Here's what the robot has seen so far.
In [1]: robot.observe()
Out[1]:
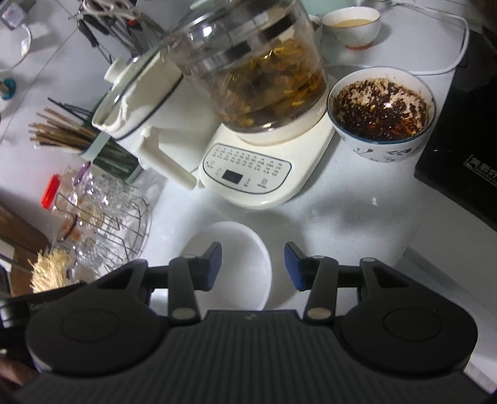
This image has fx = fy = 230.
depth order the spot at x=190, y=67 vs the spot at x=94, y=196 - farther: The spot at x=94, y=196
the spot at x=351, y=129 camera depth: 0.25 meters
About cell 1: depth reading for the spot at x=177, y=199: 0.37 meters
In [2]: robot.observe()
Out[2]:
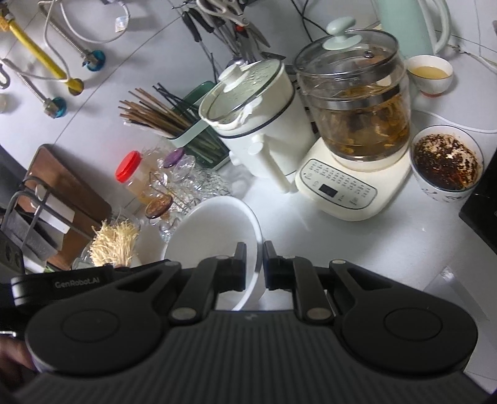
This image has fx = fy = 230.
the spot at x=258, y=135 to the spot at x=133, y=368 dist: 0.35 meters
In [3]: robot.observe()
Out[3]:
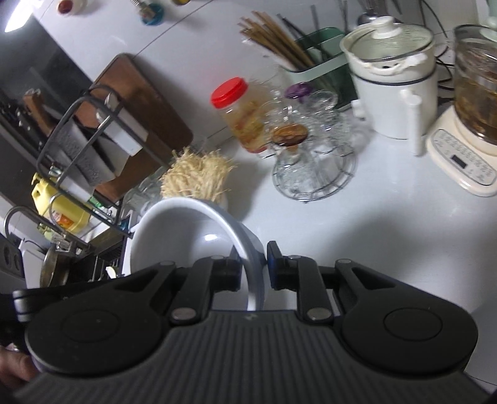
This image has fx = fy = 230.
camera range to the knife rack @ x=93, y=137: 0.39 meters
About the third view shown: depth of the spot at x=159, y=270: 0.08 meters
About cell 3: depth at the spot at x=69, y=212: 0.75 meters
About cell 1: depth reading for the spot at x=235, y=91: 0.22 meters
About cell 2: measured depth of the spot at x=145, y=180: 0.54 meters
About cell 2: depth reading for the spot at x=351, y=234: 0.32 meters
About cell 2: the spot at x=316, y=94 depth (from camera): 0.26 meters
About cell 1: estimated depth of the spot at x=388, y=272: 0.07 meters
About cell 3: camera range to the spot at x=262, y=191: 0.48 meters
